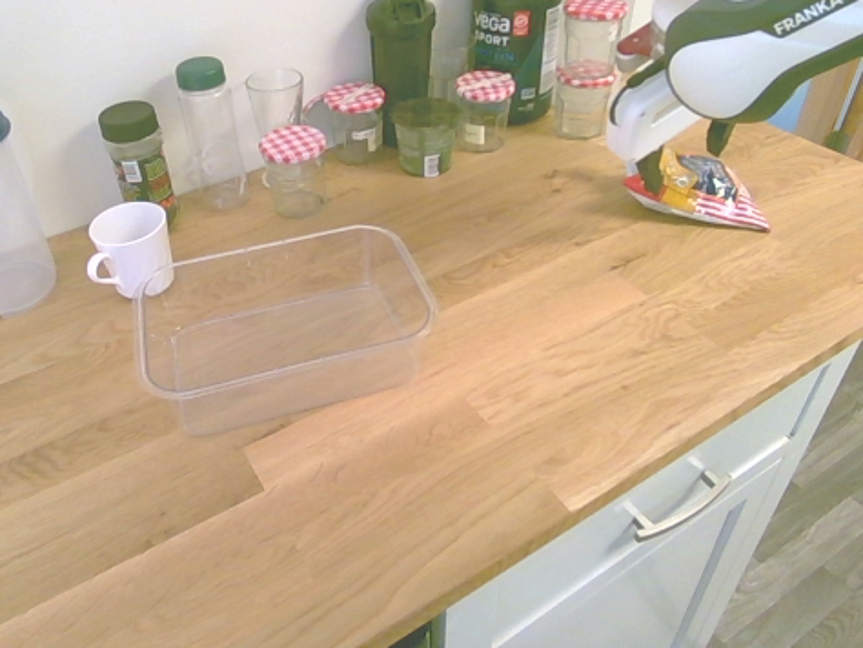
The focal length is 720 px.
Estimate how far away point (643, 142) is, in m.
0.689
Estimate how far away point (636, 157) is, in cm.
69.9
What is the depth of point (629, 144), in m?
0.682
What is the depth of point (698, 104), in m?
0.529
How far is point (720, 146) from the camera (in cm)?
78.9
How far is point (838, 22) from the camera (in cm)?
42.5
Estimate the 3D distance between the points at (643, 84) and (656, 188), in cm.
15.9
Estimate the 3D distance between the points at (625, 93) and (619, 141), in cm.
5.3
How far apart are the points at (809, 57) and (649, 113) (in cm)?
21.2
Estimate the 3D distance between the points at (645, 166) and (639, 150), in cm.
7.5
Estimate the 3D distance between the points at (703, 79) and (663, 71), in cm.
15.5
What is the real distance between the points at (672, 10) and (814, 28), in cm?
18.8
